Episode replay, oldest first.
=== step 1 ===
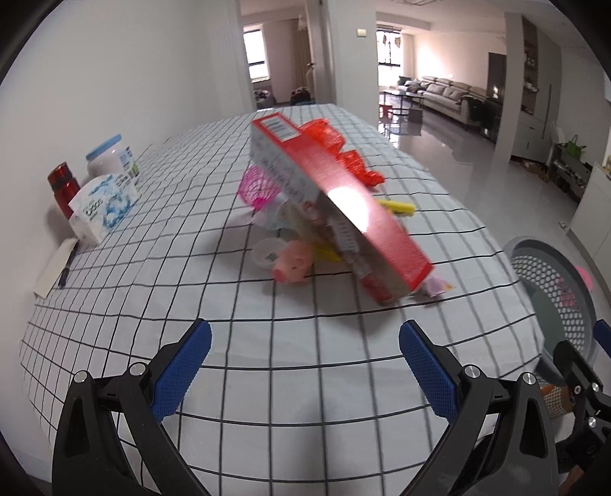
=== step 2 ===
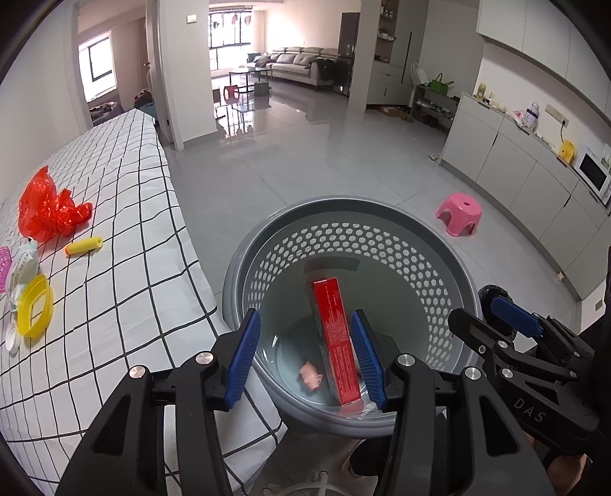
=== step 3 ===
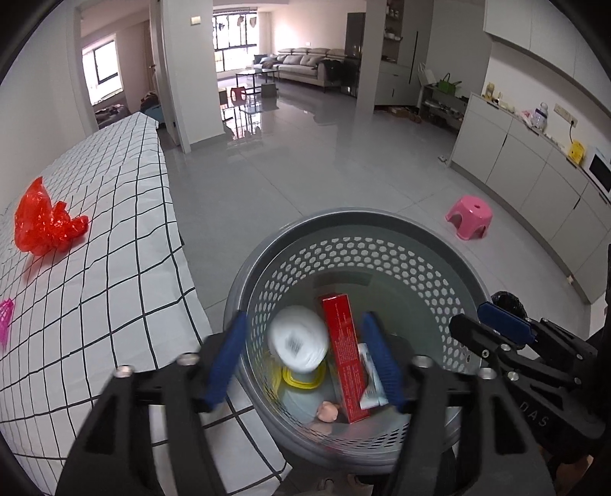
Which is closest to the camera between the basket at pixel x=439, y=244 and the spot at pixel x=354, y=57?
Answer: The basket at pixel x=439, y=244
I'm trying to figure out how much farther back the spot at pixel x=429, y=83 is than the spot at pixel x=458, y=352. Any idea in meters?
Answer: 2.241 m
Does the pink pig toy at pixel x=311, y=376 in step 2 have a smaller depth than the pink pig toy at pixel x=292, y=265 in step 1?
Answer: Nope
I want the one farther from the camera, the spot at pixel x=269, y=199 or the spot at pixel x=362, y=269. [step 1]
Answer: The spot at pixel x=269, y=199
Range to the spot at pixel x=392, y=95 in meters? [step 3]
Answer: 2.717 m
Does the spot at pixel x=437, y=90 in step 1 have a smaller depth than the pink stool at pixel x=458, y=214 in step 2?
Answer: Nope
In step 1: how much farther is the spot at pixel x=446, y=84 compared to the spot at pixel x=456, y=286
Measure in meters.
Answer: 3.403 m
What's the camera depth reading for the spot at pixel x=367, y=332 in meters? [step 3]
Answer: 0.107 m
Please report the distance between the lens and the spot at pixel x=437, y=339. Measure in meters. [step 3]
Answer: 0.257 m
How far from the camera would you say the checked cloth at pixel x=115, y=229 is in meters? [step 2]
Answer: 0.202 m
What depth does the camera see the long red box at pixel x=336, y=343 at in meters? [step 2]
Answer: 0.324 m
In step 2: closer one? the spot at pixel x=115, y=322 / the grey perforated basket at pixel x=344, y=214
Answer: The spot at pixel x=115, y=322
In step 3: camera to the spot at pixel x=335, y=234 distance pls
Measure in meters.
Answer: 0.272 m
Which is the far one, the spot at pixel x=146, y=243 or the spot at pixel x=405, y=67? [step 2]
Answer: The spot at pixel x=405, y=67
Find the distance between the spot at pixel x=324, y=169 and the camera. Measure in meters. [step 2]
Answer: 1.668 m
